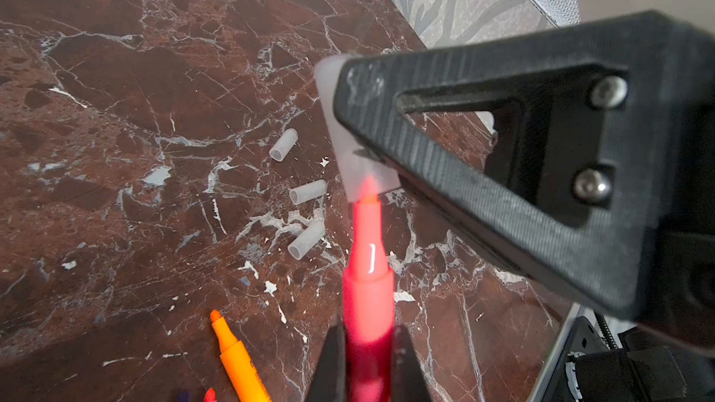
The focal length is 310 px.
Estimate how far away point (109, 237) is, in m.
0.214
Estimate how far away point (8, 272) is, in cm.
18.0
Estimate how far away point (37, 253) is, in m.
0.191
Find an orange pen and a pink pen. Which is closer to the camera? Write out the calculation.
Orange pen: pixel (253, 394), depth ≈ 19.9 cm
Pink pen: pixel (367, 273), depth ≈ 8.3 cm
Compare the depths: 8.3 < 19.9
Answer: pink pen
